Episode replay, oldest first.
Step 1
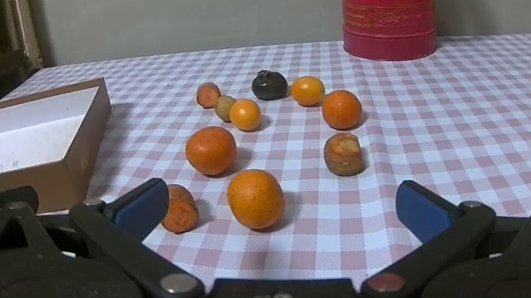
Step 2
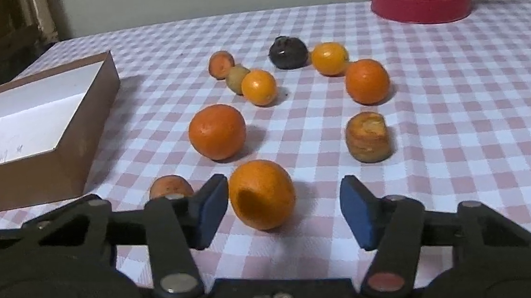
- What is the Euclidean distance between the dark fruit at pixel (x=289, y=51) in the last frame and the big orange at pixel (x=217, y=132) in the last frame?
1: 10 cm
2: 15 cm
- 2
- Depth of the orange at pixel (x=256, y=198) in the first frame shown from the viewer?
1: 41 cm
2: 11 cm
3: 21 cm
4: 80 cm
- 3
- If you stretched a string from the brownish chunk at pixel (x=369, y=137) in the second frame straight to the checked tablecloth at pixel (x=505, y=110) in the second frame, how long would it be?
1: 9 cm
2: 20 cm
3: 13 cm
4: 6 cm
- 3
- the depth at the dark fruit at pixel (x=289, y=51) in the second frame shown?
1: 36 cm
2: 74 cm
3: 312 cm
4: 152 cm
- 1
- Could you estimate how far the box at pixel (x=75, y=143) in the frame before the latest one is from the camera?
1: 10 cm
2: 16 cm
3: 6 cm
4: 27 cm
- 4
